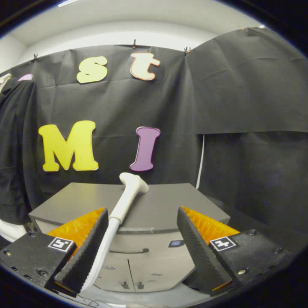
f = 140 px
Identify the one closer to the camera: pixel (136, 104) or the white garment steamer located at (126, 201).
=> The nearer one is the white garment steamer located at (126, 201).
Identify the one closer to the camera: pixel (187, 228) or pixel (183, 153).
=> The nearer one is pixel (187, 228).
Estimate the distance from the camera to pixel (211, 64). Report lengths in m.
=> Approximately 0.537m.
